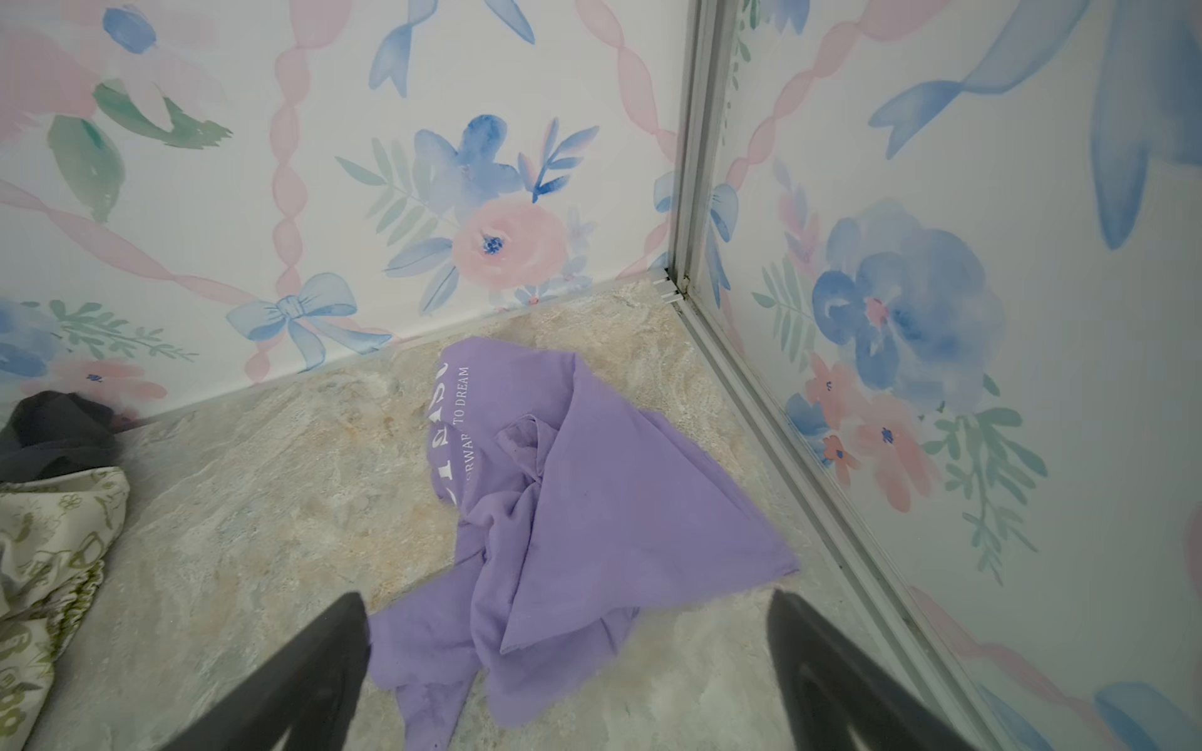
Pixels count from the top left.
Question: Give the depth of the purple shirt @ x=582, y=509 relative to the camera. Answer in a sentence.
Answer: The z-distance from the camera to the purple shirt @ x=582, y=509 is 34.9 centimetres.

